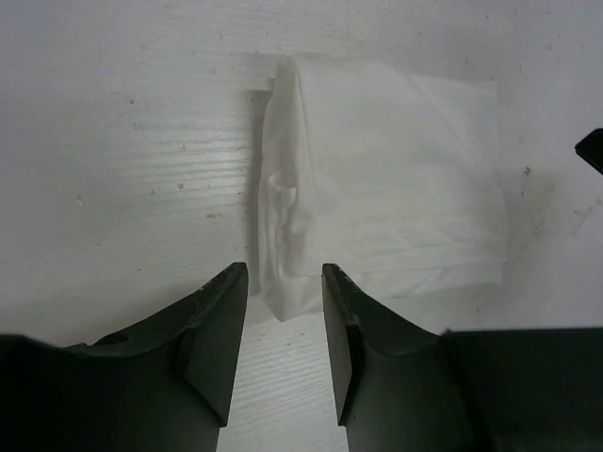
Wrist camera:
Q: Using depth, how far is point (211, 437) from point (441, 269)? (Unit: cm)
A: 17.0 centimetres
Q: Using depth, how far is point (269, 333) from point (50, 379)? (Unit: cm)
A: 16.1 centimetres
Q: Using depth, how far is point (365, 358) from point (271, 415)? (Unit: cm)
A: 15.0 centimetres
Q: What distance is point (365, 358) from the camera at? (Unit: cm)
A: 6.7 centimetres
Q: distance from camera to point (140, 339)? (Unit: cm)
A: 7.6 centimetres
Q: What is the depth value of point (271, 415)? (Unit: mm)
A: 194 millimetres
